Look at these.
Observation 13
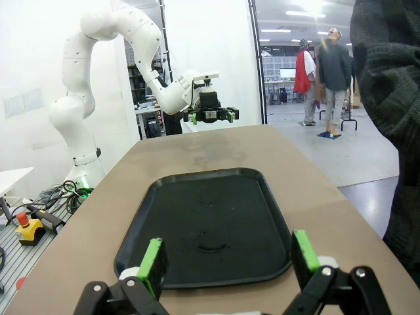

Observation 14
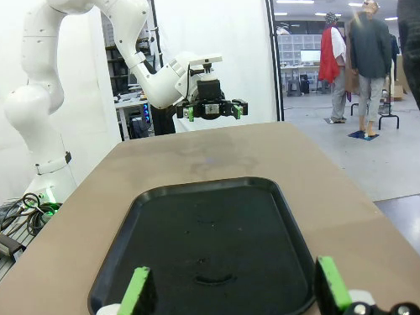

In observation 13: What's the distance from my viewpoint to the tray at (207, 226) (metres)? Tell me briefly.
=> Around 0.40 m.
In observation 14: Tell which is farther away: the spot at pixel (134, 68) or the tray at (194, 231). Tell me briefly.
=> It's the spot at pixel (134, 68).
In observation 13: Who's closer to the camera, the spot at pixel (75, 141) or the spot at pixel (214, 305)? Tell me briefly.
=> The spot at pixel (214, 305) is in front.
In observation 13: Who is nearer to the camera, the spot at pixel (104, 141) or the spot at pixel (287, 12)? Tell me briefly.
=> The spot at pixel (104, 141).
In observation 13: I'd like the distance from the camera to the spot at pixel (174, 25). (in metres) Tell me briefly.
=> It's roughly 2.06 m from the lens.
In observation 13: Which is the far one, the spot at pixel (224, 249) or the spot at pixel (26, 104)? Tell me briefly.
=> The farther one is the spot at pixel (26, 104).
